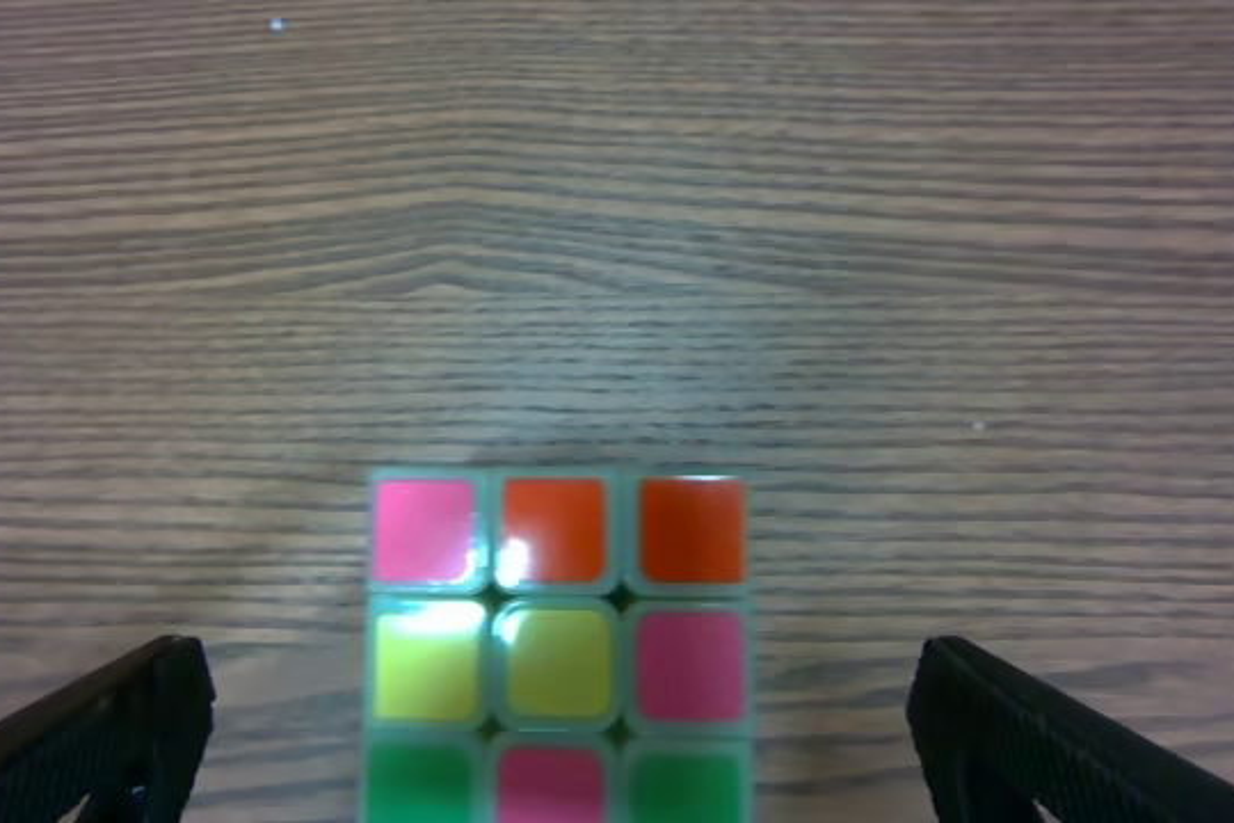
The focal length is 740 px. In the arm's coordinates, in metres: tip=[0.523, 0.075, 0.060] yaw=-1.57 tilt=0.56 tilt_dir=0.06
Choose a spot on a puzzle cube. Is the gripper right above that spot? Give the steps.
Puzzle cube: pixel (561, 641)
Where the gripper would land: (549, 666)
Error right in the picture ≈ 0.002 m
Error up in the picture ≈ 0.003 m
Picture right, in the arm's axes = (cos(yaw), sin(yaw)) = (cos(-1.57), sin(-1.57)) = (0.001, -1.000)
Picture up, in the arm's axes = (-sin(yaw), cos(yaw)) = (1.000, 0.001)
Move = error right · picture right + error up · picture up = 0.002 · (0.001, -1.000) + 0.003 · (1.000, 0.001) = (0.003, -0.002) m
New position = tip + move = (0.523, 0.075) + (0.003, -0.002) = (0.526, 0.073) m
Distance to move = √(0.003² + (-0.002)²) = 0.004 m
Lined up (within 0.02 m)? 0.004 < 0.02, so yes
